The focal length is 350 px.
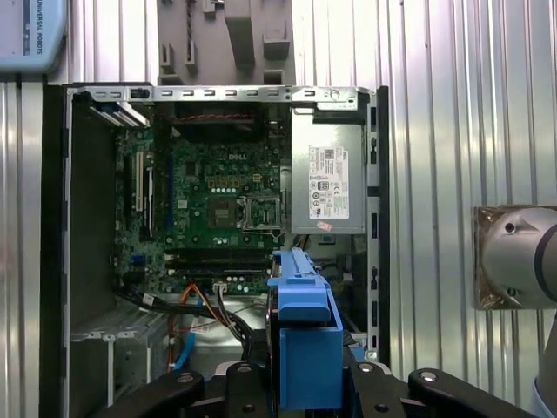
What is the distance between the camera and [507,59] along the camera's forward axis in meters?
0.543

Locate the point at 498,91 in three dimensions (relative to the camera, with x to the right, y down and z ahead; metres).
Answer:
(0.351, -0.192, 0.541)

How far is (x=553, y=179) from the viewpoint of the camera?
0.538 metres

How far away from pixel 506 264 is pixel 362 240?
0.246m

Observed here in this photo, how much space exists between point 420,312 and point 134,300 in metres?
0.419

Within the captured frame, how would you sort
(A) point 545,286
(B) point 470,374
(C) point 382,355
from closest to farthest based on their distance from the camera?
(C) point 382,355 → (A) point 545,286 → (B) point 470,374

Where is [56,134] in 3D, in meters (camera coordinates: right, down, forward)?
(-0.227, -0.081, 0.352)

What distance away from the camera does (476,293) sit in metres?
0.529

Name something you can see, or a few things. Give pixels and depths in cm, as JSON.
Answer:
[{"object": "blue bracket", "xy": [305, 335], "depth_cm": 11.8}]

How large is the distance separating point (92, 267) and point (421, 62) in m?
0.561

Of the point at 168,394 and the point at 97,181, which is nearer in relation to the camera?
the point at 168,394

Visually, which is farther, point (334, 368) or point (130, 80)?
point (130, 80)

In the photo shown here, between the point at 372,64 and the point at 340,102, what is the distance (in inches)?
9.06

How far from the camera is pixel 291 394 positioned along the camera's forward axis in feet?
0.381

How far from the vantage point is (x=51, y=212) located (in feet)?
1.150

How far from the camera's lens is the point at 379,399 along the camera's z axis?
94mm

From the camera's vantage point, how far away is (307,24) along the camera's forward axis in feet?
1.772

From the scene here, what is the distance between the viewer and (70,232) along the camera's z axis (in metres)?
0.356
